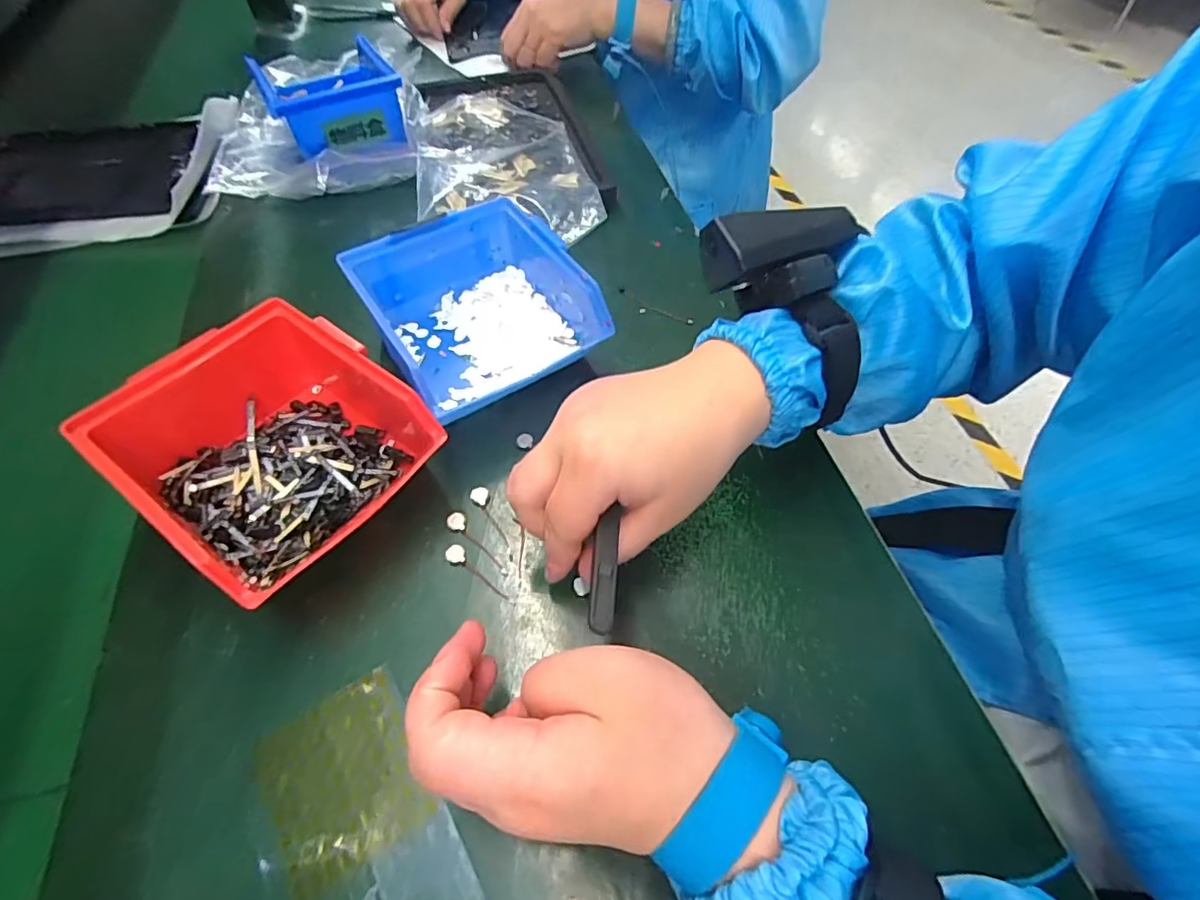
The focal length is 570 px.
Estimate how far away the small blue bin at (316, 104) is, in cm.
52.1
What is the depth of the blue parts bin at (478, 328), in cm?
37.0
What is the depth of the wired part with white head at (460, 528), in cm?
30.7
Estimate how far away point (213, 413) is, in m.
0.27
